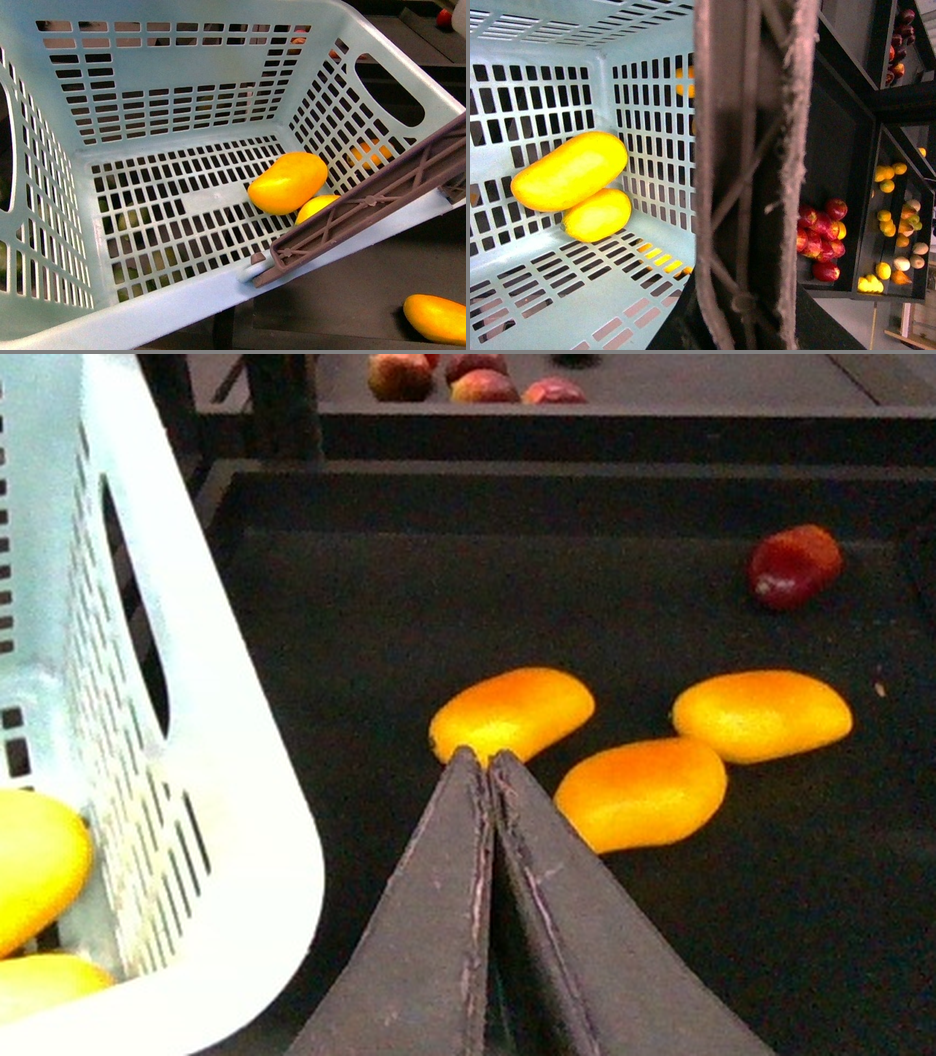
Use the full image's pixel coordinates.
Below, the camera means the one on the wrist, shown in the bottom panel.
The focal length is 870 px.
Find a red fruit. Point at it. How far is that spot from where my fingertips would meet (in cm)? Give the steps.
Where the fingertips would meet: pixel (479, 779), depth ~ 10.0 cm
Red fruit: pixel (797, 564), depth ~ 73.8 cm
Forward = object depth - fingertip depth = 73.8 - 10.0 = 63.8 cm
Right of the fingertips ~ 32.2 cm
Down from the fingertips ~ -3.9 cm
Total distance = sqrt(forward**2 + right**2 + down**2) = sqrt(63.8**2 + 32.2**2 + (-3.9)**2) = 71.6 cm
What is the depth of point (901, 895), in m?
0.526
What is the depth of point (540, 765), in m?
0.607
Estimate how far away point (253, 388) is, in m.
0.818
